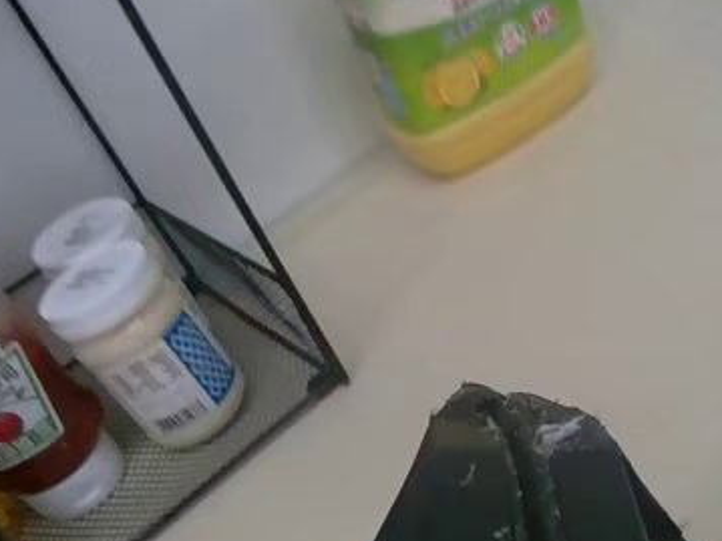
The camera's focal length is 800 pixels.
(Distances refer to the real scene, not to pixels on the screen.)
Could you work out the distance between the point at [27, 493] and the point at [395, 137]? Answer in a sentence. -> In the real scene, the point at [27, 493] and the point at [395, 137] are separated by 292 mm, point to point.
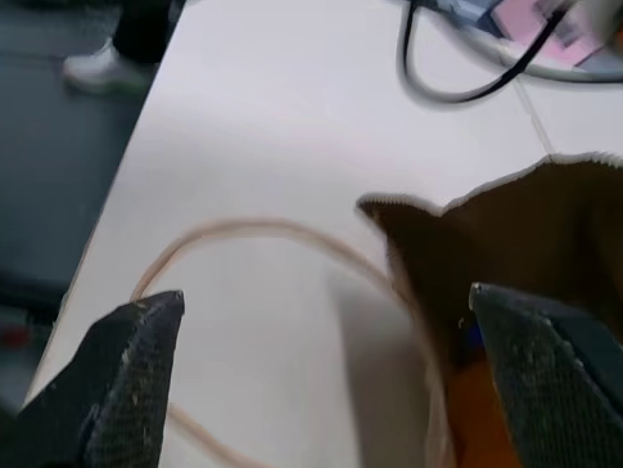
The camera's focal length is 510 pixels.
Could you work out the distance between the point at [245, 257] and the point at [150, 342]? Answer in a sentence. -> In the real scene, the point at [245, 257] and the point at [150, 342] are separated by 222 mm, point to point.
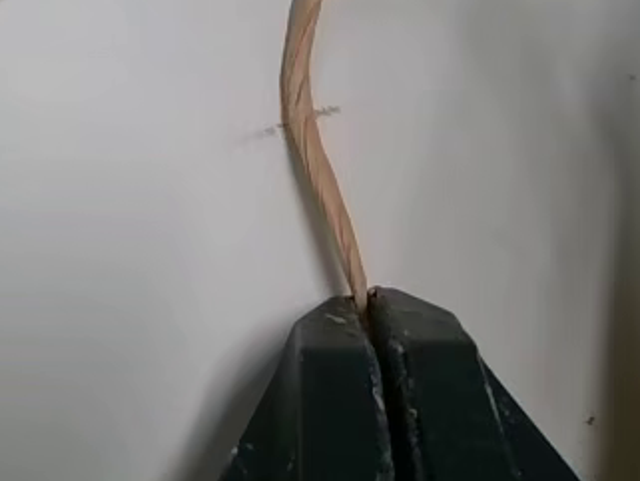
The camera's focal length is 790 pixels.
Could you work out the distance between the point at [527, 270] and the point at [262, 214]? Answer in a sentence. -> In the real scene, the point at [527, 270] and the point at [262, 214] are separated by 47 mm, point to point.
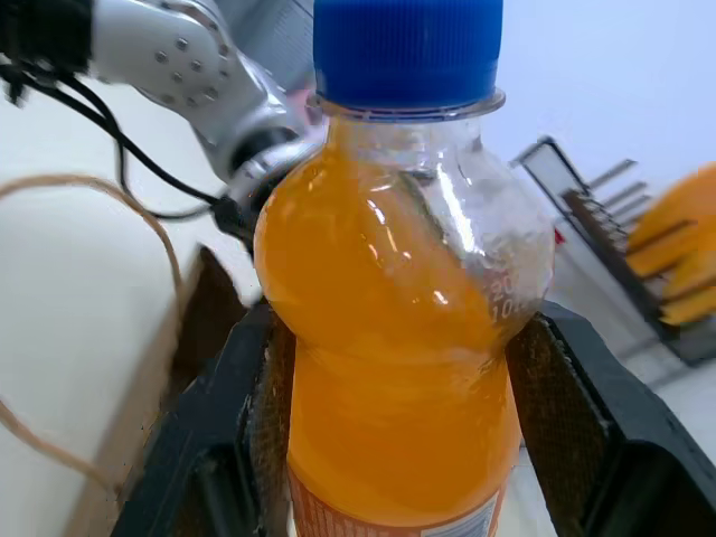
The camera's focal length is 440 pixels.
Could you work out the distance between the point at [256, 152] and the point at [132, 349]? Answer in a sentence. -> In the real scene, the point at [256, 152] and the point at [132, 349] are separated by 187 mm, point to point.
